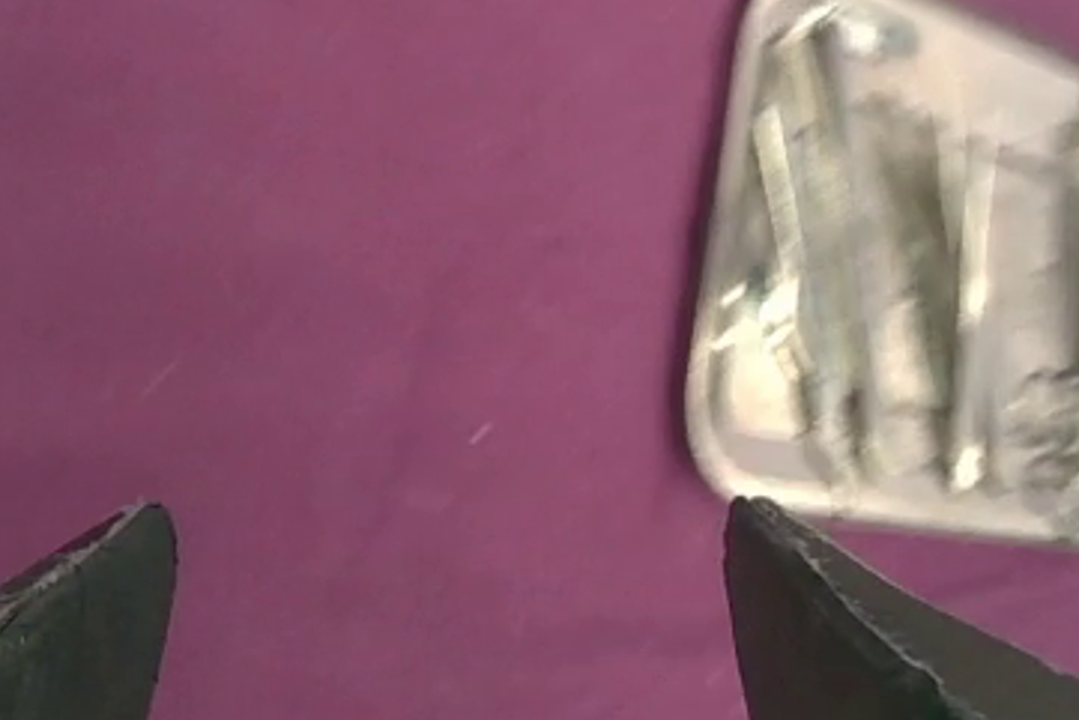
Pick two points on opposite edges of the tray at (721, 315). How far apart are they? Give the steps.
True span: about 16.7 cm
Edge pixels: (926, 530), (999, 31)
Apparent span = sqrt((999 - 926)^2 + (530 - 31)^2) = 504 px
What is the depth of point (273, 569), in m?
0.267
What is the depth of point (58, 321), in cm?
24.2
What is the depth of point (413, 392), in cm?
28.4
